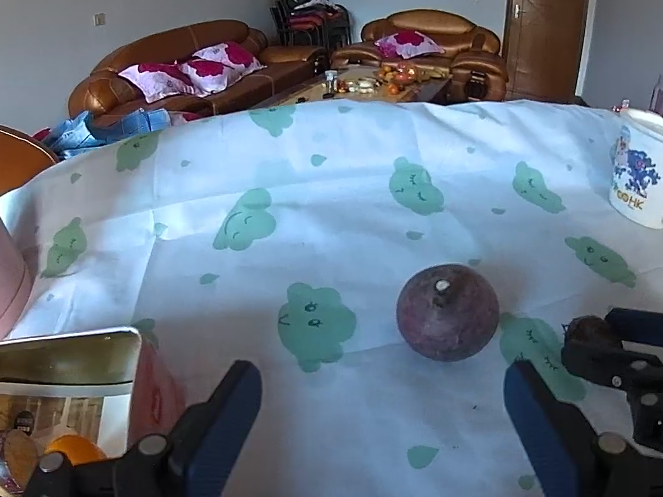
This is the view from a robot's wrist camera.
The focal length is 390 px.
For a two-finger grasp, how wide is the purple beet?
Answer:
5.1 cm.
